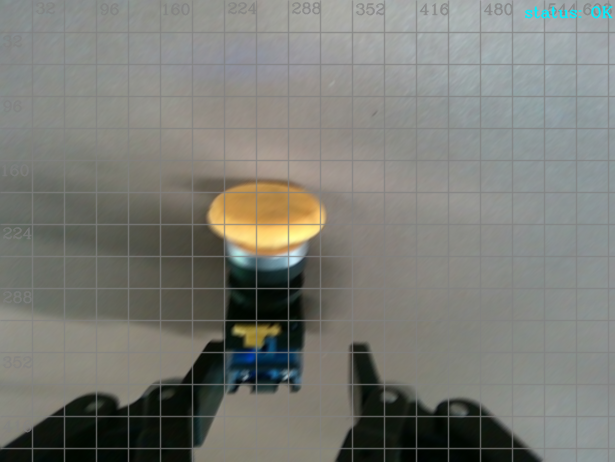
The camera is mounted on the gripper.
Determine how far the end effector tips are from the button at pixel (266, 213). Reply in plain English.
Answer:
83 millimeters, roughly.
